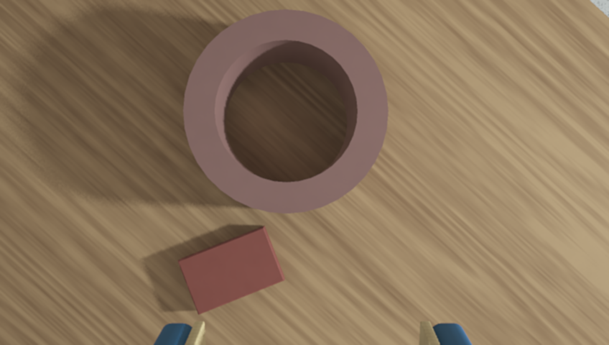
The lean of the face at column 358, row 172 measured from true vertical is 90°.
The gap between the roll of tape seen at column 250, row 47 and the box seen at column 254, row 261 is 1.1 cm.
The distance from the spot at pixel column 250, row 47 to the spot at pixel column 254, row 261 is 12.4 cm.
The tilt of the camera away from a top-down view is 3°.
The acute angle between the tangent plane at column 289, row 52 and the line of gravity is 0°.
